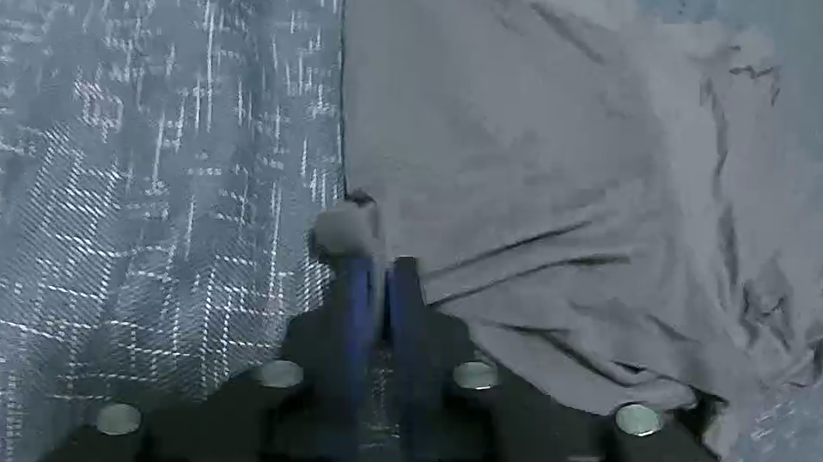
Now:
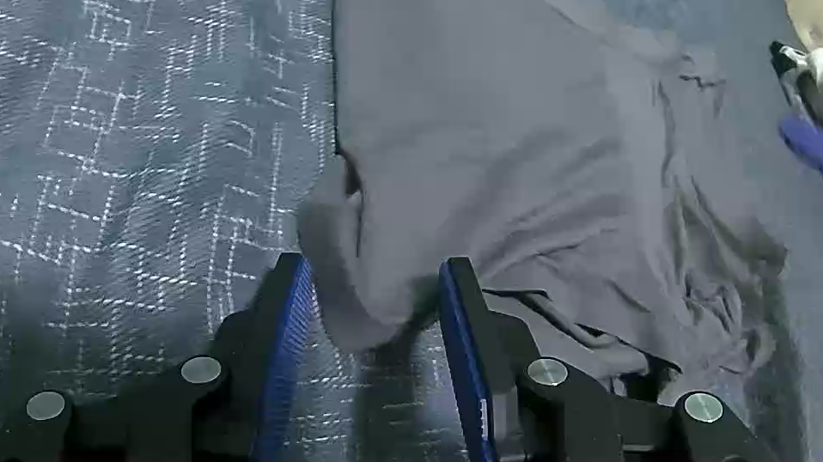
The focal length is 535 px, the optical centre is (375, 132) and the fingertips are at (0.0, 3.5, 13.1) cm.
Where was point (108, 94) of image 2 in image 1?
[102, 174]
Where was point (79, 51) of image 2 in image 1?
[73, 135]
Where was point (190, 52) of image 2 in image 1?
[179, 126]
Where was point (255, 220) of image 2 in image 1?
[251, 287]
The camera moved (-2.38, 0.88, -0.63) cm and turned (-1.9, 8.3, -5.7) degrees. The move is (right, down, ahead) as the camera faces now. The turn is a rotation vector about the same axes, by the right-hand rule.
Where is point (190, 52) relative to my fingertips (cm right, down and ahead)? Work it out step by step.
Match in image 1: (179, 126)
Lens distortion: small
With the camera's turn undone = (179, 126) rotated by (1.9, -8.3, 5.7) degrees = (88, 82)
Shift in x = 88 - 190 = -102 px
Pixels from centre = 88 - 375 = -287 px
Depth = (focal length * move right - pixels from centre * move ahead) / shift = (535 * (-2.38) - (-287) * (-0.63)) / (-102) = (-1273.3 - 180.81) / (-102) = -1454.11 / (-102) = 14.3 cm
Right of the camera ≈ -5.2 cm
Down from the camera ≈ -2.2 cm
Offset = (right, down, depth) - fingertips = (-5.2, -2.2, 14.3) - (0.0, 3.5, 13.1) = (-5.2, -5.7, 1.2) cm
Would the fingertips close on that exact spot? no
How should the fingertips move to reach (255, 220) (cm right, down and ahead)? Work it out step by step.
Match in image 1: (251, 287)
Lens distortion: small
With the camera's turn undone = (251, 287) rotated by (1.9, -8.3, 5.7) degrees = (153, 257)
Shift in x = 153 - 255 = -102 px
Pixels from centre = 153 - 375 = -222 px
Depth = (focal length * move right - pixels from centre * move ahead) / shift = (535 * (-2.38) - (-222) * (-0.63)) / (-102) = (-1273.3 - 139.86) / (-102) = -1413.16 / (-102) = 13.9 cm
Right of the camera = (x - centre x) * depth / focal length = (255 - 375) * 13.9 / 535 = -3.1 cm
Down from the camera = (y - centre y) * depth / focal length = (220 - 132) * 13.9 / 535 = 2.3 cm
Offset = (right, down, depth) - fingertips = (-3.1, 2.3, 13.9) - (0.0, 3.5, 13.1) = (-3.1, -1.2, 0.8) cm
Would the fingertips close on that exact spot? maybe
